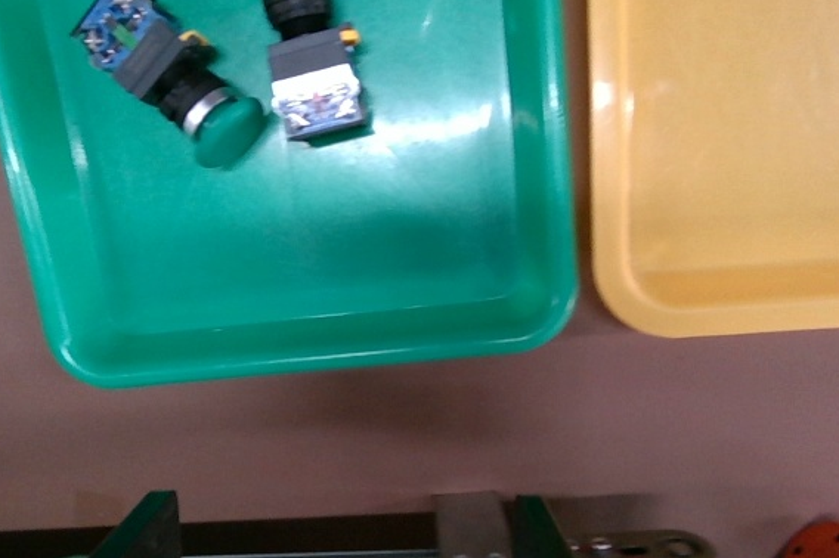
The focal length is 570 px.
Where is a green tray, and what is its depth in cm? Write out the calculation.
Location: (409, 241)
Opposite edges: (7, 167), (566, 135)
Size in the image = sqrt((566 - 7)^2 + (167 - 135)^2) = 560 px
Physical size: about 24.9 cm
Depth = focal length * physical size / size in the image = 570 * 24.9 / 560 = 25.3 cm
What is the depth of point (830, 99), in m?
0.251
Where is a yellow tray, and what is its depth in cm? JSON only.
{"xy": [726, 45], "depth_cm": 24.9}
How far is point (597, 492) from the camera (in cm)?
30.0
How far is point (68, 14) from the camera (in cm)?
26.6
